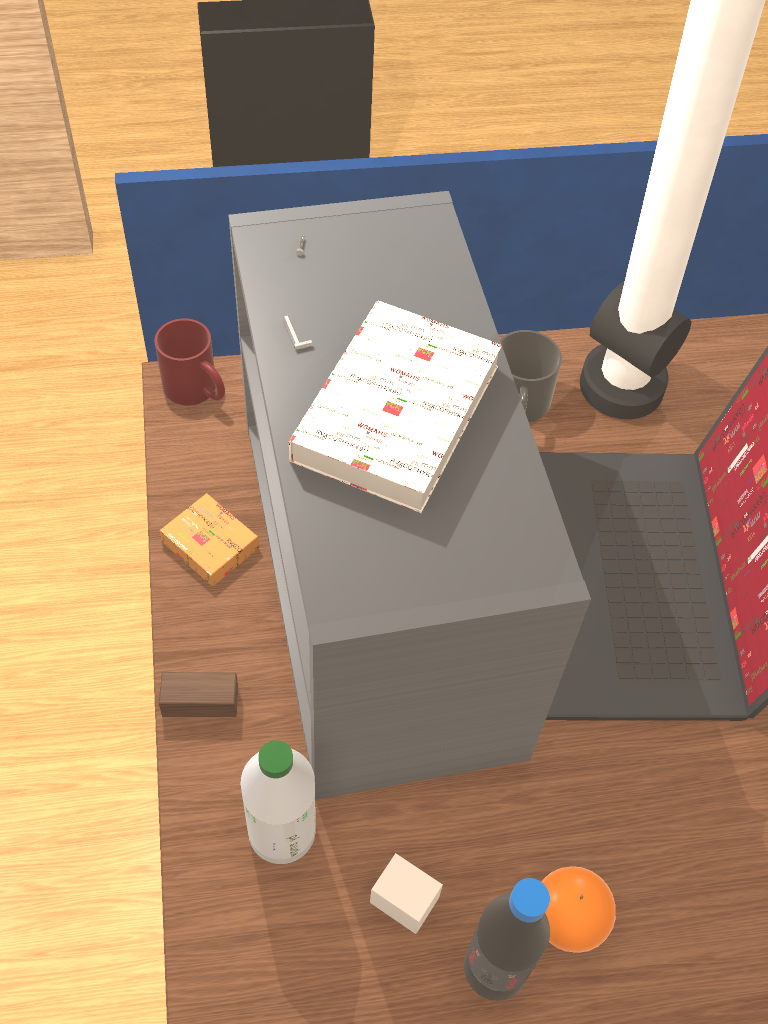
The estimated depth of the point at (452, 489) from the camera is 1.01 m.
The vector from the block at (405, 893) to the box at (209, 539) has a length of 0.46 m.
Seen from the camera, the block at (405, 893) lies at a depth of 1.11 m.
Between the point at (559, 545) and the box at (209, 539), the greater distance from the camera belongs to the box at (209, 539).
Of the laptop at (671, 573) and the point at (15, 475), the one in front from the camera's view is the laptop at (671, 573).
